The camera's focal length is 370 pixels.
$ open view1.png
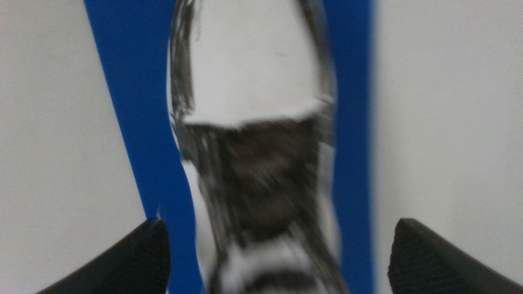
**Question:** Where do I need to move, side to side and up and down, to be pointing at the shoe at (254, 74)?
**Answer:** 8mm to the left and 52mm up, roughly.

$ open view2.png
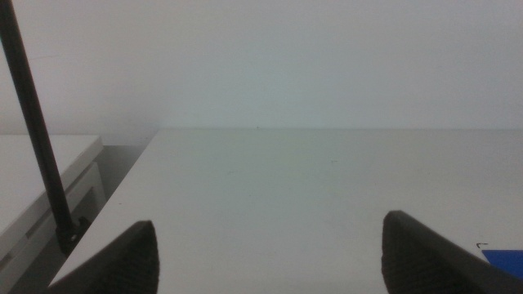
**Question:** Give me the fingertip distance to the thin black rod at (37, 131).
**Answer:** That's about 397mm.

